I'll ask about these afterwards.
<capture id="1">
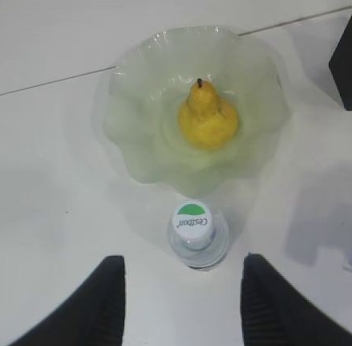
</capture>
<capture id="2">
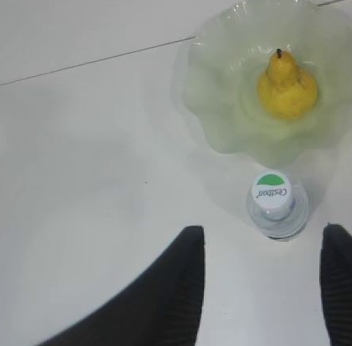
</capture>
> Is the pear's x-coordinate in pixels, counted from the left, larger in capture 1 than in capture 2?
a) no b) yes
a
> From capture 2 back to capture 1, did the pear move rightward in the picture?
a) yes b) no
b
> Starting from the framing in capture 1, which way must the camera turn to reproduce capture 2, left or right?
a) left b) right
a
